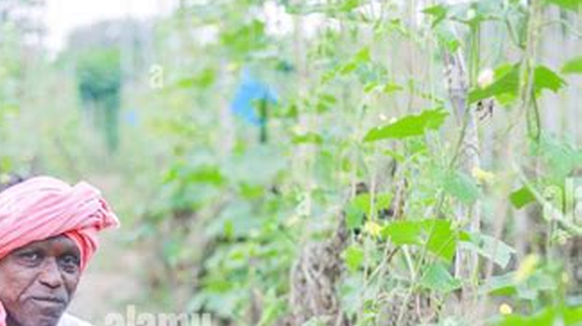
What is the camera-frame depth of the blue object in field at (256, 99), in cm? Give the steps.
Edges: (263, 79), (241, 121)
Real span parallel to the image plane: about 19.1 cm
Span in the image = sqrt((263 - 241)^2 + (121 - 79)^2) = 47 px
Focal length: about 1450 px
Depth = focal length * real span / span in the image = 1450 * 19.1 / 47 = 589.3 cm
